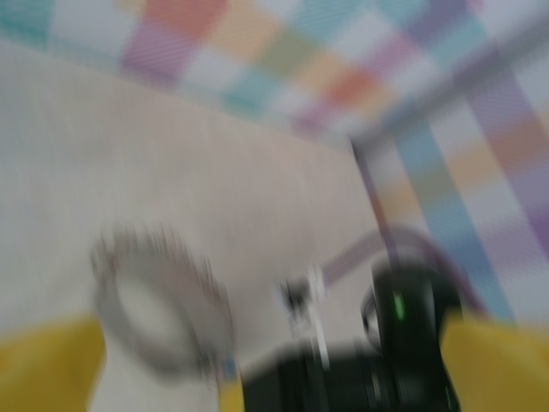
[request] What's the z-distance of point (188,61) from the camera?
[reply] 50.6 cm
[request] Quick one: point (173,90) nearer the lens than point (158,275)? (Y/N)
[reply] N
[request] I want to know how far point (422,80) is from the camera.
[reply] 68.5 cm
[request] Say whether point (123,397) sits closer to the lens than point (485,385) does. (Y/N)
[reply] N
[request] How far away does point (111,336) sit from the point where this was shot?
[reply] 32.8 cm
